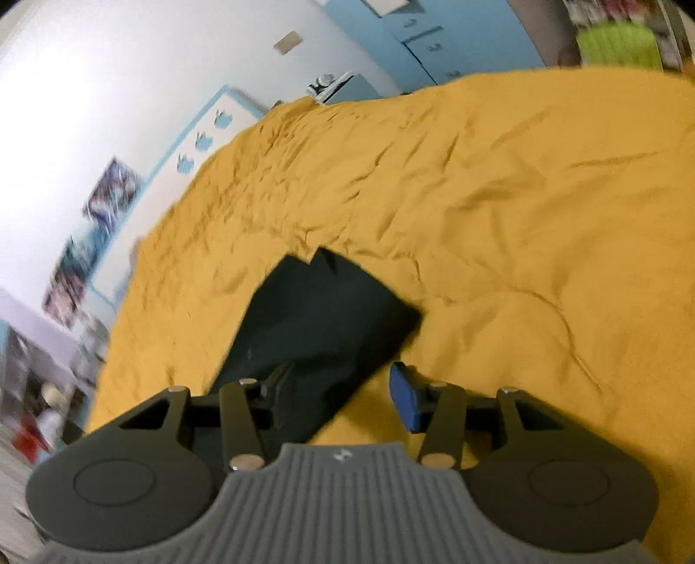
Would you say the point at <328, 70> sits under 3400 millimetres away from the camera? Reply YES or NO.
YES

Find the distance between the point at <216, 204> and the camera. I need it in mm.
1122 millimetres

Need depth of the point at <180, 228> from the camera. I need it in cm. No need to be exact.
124 centimetres

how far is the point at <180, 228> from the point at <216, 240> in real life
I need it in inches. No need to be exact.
27 inches

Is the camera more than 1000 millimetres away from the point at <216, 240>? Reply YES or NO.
NO

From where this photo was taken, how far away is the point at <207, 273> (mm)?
582 millimetres

